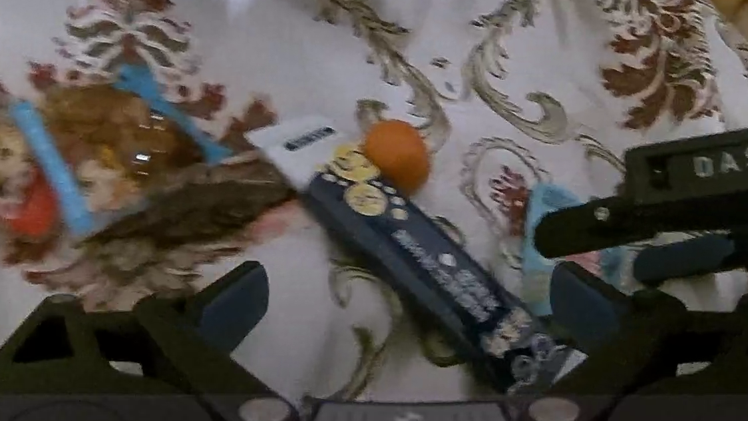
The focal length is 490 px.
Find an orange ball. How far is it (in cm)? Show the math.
Pixel: (396, 150)
Edges: (372, 125), (426, 179)
Span in the image = √((426 - 372)² + (179 - 125)²) = 76 px
True span ≈ 3.6 cm
Distance = focal length · true span / span in the image = 490 · 3.6 / 76 = 23.2 cm
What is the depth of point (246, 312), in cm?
12.1
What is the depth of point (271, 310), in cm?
16.3
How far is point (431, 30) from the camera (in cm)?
31.5
